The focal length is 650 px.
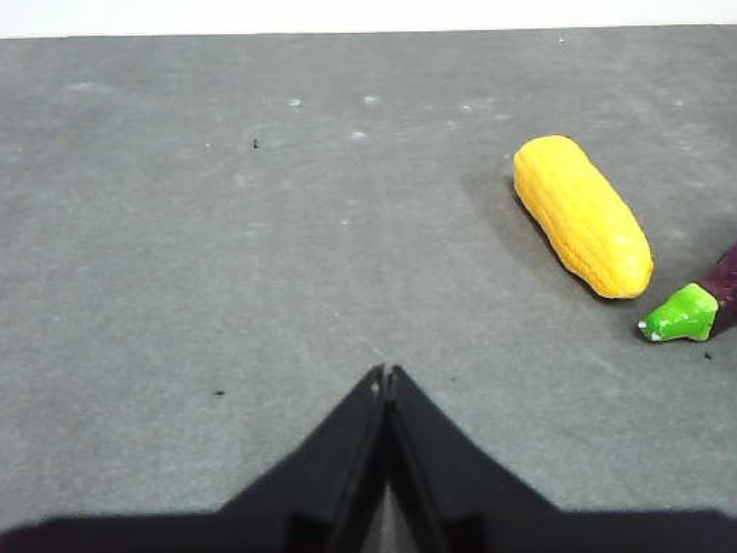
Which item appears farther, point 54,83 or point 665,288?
point 54,83

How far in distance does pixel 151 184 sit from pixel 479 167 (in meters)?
0.223

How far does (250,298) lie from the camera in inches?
13.07

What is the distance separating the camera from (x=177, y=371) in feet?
0.952

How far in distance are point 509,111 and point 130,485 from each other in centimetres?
41.5

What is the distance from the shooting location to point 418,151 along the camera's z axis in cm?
47.2

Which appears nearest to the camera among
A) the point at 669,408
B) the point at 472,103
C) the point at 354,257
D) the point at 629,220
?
the point at 669,408

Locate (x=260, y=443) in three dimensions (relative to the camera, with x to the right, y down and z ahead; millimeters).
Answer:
(-42, 66, 258)

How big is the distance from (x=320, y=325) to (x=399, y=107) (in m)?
0.286

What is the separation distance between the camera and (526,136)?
0.497 meters

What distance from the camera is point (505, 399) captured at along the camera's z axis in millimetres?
276

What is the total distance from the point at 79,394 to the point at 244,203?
168mm

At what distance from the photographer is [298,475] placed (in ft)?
0.290

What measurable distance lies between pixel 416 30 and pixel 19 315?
54.6 cm

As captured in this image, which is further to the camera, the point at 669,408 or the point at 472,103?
the point at 472,103

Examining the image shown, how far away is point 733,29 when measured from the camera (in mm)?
724

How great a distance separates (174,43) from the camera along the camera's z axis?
67.5 centimetres

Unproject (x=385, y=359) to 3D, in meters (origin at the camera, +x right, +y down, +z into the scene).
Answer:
(0.008, 0.038, 0.296)

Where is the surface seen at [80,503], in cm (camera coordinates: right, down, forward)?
(-10.2, 8.1, 23.7)

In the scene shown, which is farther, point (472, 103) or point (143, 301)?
point (472, 103)

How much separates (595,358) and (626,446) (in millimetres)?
50

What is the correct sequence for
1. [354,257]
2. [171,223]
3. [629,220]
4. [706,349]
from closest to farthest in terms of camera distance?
[706,349]
[629,220]
[354,257]
[171,223]

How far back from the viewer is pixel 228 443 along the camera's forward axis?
258 mm
